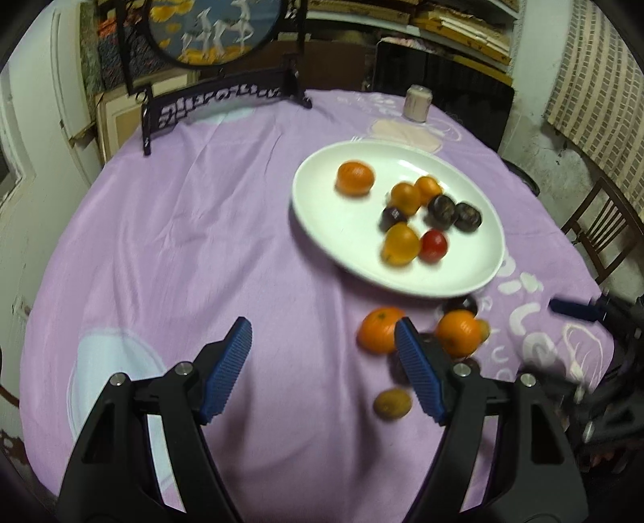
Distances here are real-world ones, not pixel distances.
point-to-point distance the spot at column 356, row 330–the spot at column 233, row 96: 0.545 m
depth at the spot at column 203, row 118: 0.449 m
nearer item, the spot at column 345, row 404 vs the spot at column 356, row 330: The spot at column 345, row 404
